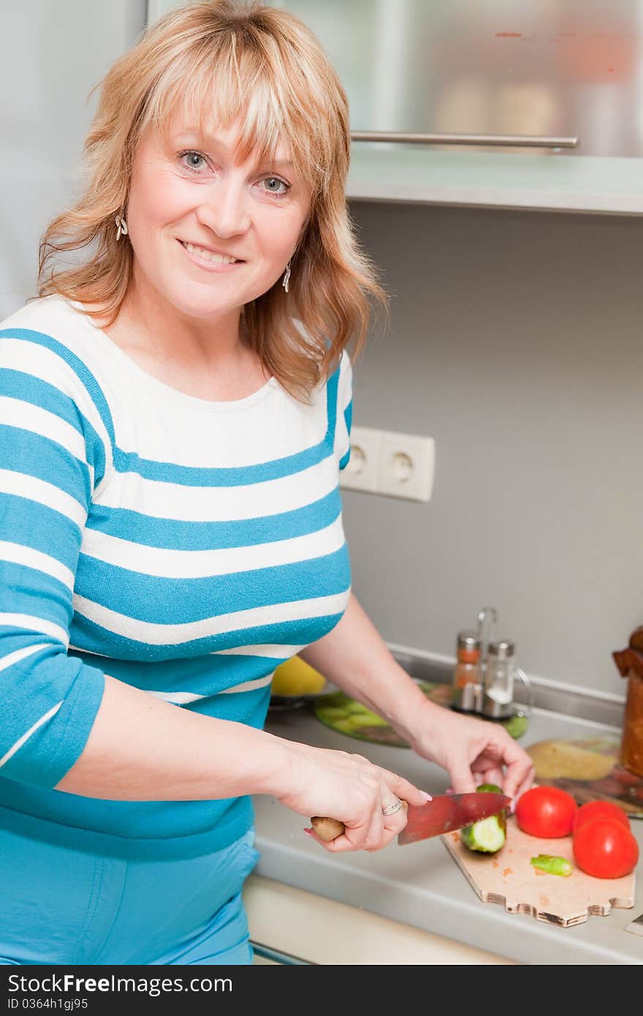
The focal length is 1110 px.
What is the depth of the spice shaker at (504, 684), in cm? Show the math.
Endpoints: (504, 640), (503, 721)
Real size ≈ 11.0 cm
Size in pixels = √((504 - 503)² + (721 - 640)²) = 81 px
Distance from the camera = focal length · real size / size in pixels = 1110 · 11.0 / 81 = 150.7 cm
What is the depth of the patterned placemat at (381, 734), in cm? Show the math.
Endpoints: (321, 724), (528, 710)
Real size ≈ 27.8 cm
Size in pixels = √((528 - 321)² + (724 - 710)²) = 207 px
Distance from the camera = focal length · real size / size in pixels = 1110 · 27.8 / 207 = 149.1 cm
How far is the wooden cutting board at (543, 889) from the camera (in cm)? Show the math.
Endpoints: (441, 838), (632, 907)
Real size ≈ 20.1 cm
Size in pixels = √((632 - 441)² + (907 - 838)²) = 203 px
Distance from the camera = focal length · real size / size in pixels = 1110 · 20.1 / 203 = 109.9 cm
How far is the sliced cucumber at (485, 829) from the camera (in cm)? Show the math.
Endpoints: (497, 786), (471, 852)
Real size ≈ 7.3 cm
Size in pixels = √((497 - 471)² + (852 - 786)²) = 71 px
Distance from the camera = focal length · real size / size in pixels = 1110 · 7.3 / 71 = 114.1 cm
